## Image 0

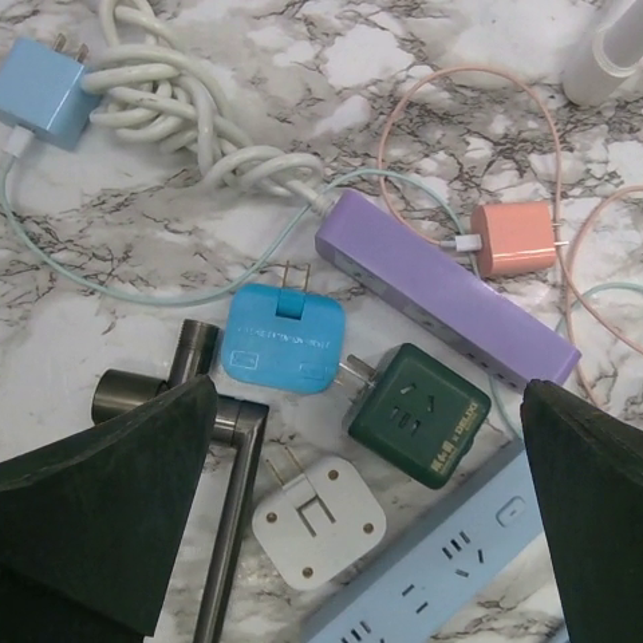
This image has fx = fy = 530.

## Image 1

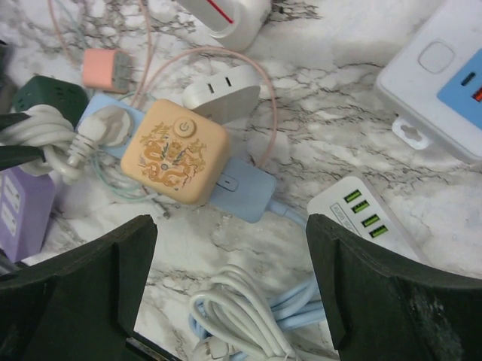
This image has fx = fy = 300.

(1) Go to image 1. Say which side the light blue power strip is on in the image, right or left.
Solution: left
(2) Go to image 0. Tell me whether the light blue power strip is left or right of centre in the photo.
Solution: right
